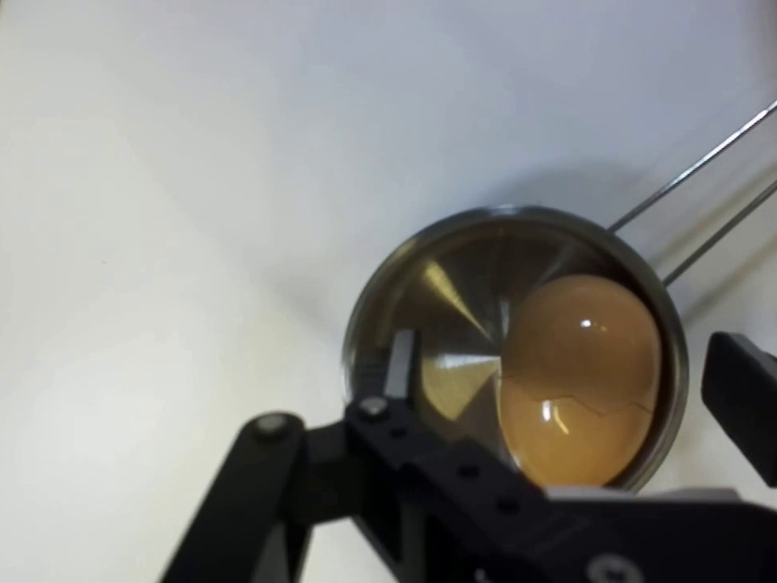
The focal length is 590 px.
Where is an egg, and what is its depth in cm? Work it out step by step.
Location: (582, 349)
Edge pixels: (501, 375), (657, 389)
Size in the image = √((657 − 501)² + (389 − 375)²) = 157 px
Real size ≈ 4.5 cm
Depth = focal length × real size ÷ size in the image = 590 × 4.5 ÷ 157 = 16.9 cm
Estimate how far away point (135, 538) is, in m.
0.231
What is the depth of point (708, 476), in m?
0.200
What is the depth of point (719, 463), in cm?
19.9
